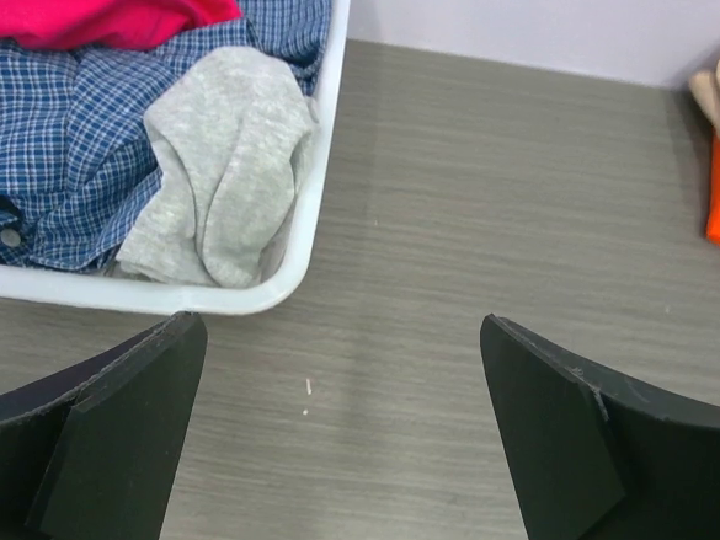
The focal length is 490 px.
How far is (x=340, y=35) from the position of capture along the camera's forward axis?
0.35m

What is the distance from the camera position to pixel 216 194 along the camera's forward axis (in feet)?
0.86

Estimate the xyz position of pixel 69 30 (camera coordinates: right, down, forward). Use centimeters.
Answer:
(-16.4, -13.5, 26.6)

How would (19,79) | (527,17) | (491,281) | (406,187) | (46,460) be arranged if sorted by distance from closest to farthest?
(46,460)
(19,79)
(491,281)
(406,187)
(527,17)

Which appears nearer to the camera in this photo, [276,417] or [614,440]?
[614,440]

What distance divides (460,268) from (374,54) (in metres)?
0.25

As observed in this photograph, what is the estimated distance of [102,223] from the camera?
29.9 centimetres

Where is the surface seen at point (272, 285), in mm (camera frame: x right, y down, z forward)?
(-47, 9, 260)

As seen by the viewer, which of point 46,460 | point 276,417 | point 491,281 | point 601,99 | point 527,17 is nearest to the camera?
point 46,460

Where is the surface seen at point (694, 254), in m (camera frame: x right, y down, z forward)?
(0.289, -0.014, 0.417)

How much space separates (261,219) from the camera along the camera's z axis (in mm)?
282

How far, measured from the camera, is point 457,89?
48.4cm

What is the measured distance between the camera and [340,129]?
0.45m

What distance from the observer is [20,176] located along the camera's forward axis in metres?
0.26

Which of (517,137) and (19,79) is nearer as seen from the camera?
(19,79)

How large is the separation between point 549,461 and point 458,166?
367mm

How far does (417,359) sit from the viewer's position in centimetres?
35.6

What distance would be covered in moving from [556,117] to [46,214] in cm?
44.5

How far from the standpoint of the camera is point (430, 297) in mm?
379

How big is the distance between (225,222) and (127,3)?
5.88 inches

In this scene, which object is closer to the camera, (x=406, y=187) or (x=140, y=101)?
(x=140, y=101)

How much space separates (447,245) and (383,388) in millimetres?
132

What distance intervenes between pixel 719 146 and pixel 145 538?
1.820 ft
